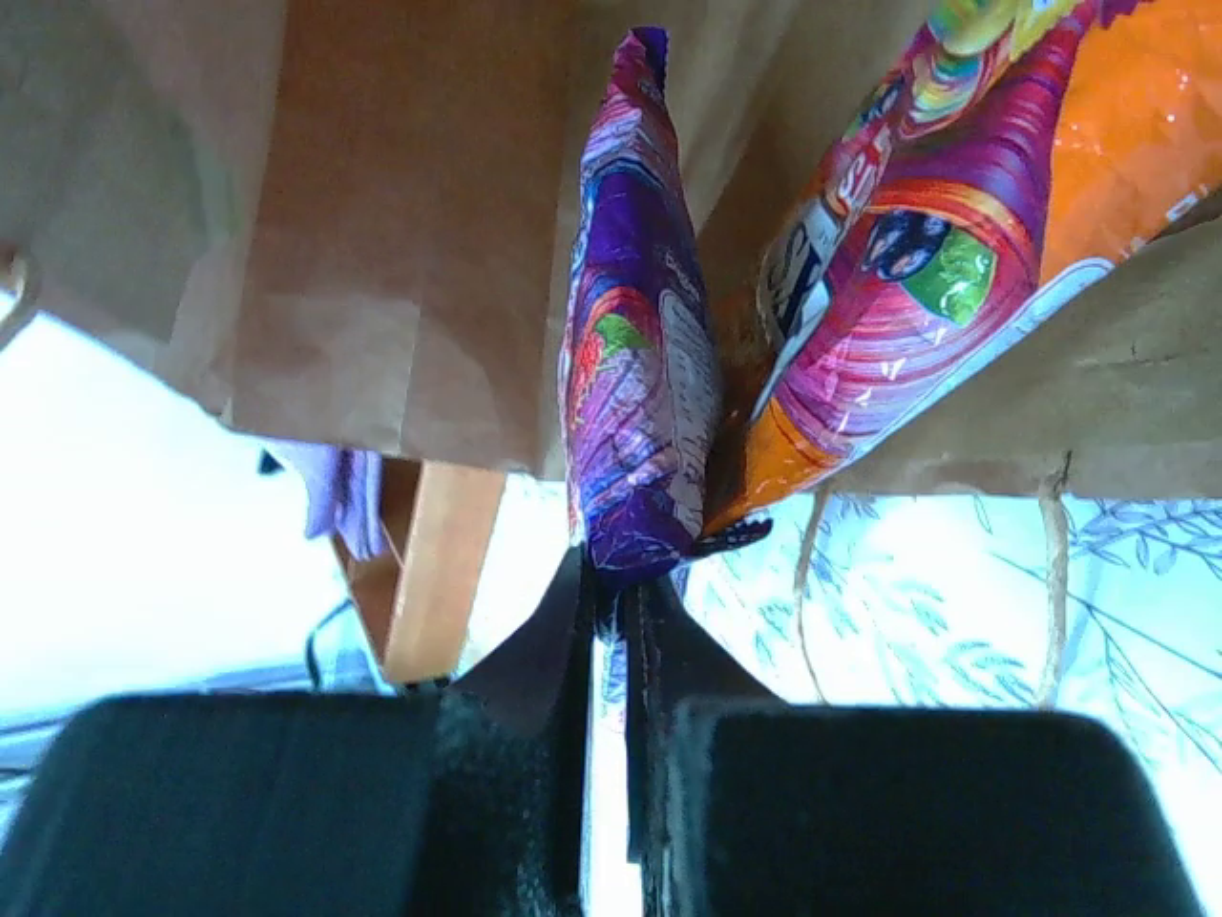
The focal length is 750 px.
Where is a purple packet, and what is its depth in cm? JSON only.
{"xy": [640, 325], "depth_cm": 13.3}
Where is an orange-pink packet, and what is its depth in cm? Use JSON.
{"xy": [955, 230], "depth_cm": 10.0}
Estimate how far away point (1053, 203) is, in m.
0.095
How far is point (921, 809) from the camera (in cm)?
3.1
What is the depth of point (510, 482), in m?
0.412
